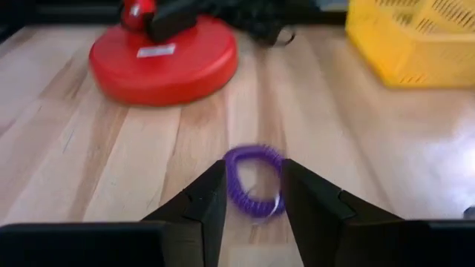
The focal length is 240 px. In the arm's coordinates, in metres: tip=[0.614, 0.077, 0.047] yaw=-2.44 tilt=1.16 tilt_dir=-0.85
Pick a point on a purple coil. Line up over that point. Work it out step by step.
Purple coil: pixel (263, 208)
Going straight down, the gripper lands at: (258, 220)
Gap right in the picture ≈ 0.004 m
Gap up in the picture ≈ 0.006 m
Picture right, in the arm's axes = (cos(yaw), sin(yaw)) = (cos(-2.44), sin(-2.44)) = (-0.764, -0.645)
Picture up, in the arm's axes = (-sin(yaw), cos(yaw)) = (0.645, -0.764)
Move = gap right × picture right + gap up × picture up = 0.004 × (-0.764, -0.645) + 0.006 × (0.645, -0.764) = (0.001, -0.007) m
New position = tip + move = (0.614, 0.077) + (0.001, -0.007) = (0.615, 0.070) m
Distance to move = √(0.001² + (-0.007)²) = 0.007 m
Already lined up (within 0.02 m)? 0.007 < 0.02, so yes
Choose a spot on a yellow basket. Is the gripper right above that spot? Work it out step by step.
Yellow basket: pixel (418, 59)
Going straight down, the gripper lands at: (258, 220)
Gap right in the picture ≈ 0.142 m
Gap up in the picture ≈ 0.120 m
Picture right, in the arm's axes = (cos(yaw), sin(yaw)) = (cos(-2.44), sin(-2.44)) = (-0.764, -0.645)
Picture up, in the arm's axes = (-sin(yaw), cos(yaw)) = (0.645, -0.764)
Move = gap right × picture right + gap up × picture up = 0.142 × (-0.764, -0.645) + 0.120 × (0.645, -0.764) = (-0.031, -0.183) m
New position = tip + move = (0.614, 0.077) + (-0.031, -0.183) = (0.583, -0.106) m
Distance to move = √((-0.031)² + (-0.183)²) = 0.186 m
Lined up (within 0.02 m)? 0.186 ≥ 0.02, so no
